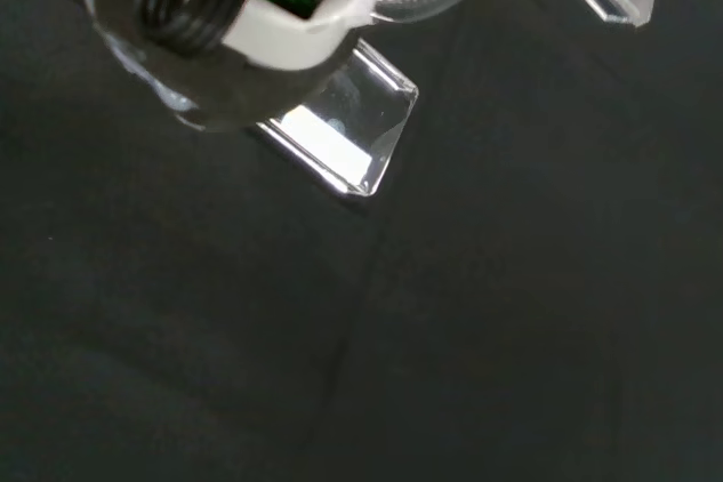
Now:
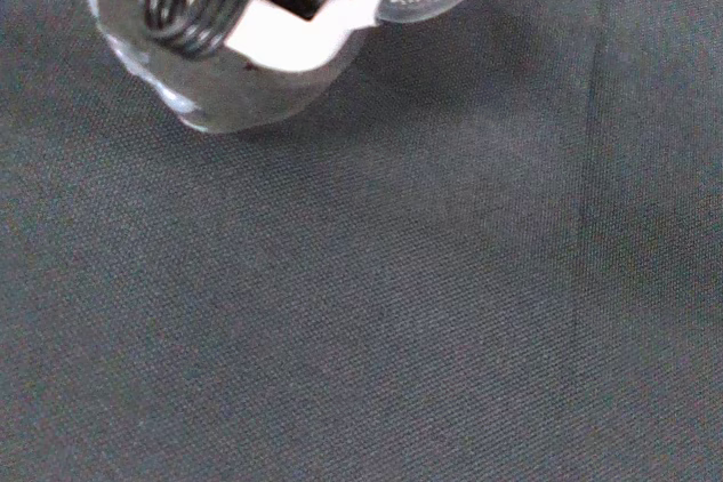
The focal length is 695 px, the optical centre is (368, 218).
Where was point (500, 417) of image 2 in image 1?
out of view
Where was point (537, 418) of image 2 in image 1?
out of view
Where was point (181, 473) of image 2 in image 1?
out of view
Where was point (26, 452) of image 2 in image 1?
out of view
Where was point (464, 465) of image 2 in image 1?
out of view
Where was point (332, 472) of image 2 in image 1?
out of view
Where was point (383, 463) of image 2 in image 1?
out of view
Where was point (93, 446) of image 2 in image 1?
out of view
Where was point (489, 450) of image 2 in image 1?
out of view
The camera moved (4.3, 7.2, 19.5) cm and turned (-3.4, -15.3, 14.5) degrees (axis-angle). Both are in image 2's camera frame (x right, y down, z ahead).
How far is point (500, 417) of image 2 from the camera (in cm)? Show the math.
In image 1: out of view, so can't triangulate
Depth by eye ≈ 12.7 cm
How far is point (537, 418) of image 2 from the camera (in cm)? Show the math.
In image 1: out of view, so can't triangulate
Depth by eye ≈ 12.9 cm
